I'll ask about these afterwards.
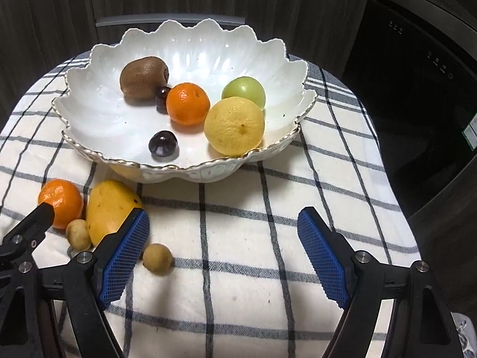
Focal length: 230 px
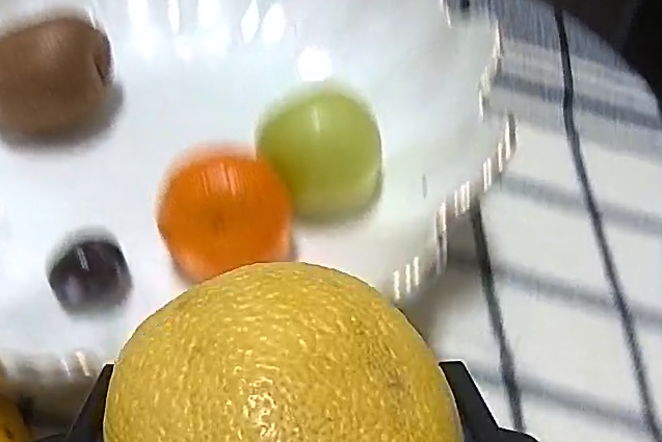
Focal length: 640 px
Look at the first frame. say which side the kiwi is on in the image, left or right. left
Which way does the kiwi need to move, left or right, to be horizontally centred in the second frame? right
